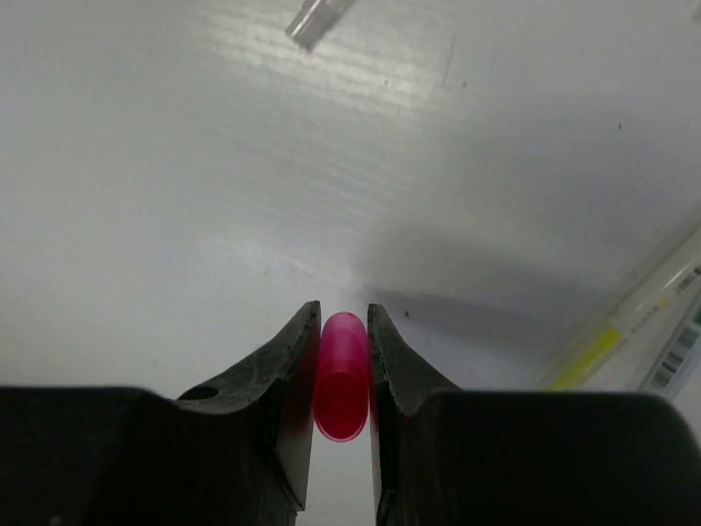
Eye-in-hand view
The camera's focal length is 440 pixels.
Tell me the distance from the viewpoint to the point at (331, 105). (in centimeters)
15.8 cm
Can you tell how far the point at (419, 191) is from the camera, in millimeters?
159 mm
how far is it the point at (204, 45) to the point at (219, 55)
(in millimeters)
7 mm
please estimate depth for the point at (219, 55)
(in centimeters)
16.3 cm
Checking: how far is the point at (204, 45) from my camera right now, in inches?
6.4 in
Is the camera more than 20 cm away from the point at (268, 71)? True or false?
False
